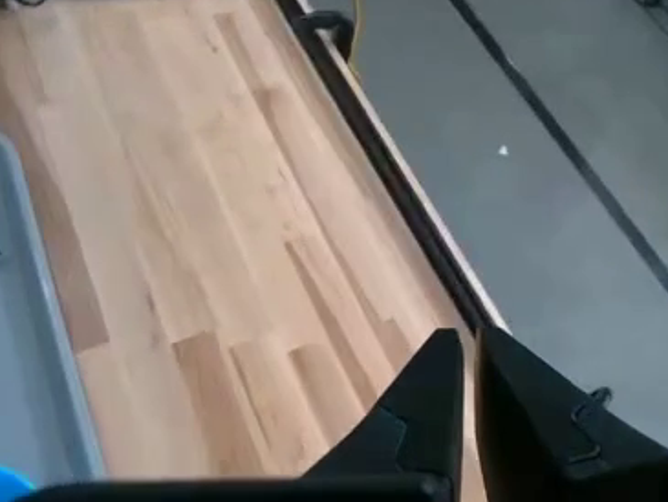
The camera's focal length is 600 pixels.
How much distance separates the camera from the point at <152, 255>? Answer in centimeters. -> 58.7 cm
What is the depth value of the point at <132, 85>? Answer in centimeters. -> 69.4 cm
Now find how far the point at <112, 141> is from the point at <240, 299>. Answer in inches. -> 8.7 in
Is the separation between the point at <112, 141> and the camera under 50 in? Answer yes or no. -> yes
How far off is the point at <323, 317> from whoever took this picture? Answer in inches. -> 23.0 in
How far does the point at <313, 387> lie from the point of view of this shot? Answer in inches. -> 21.5 in
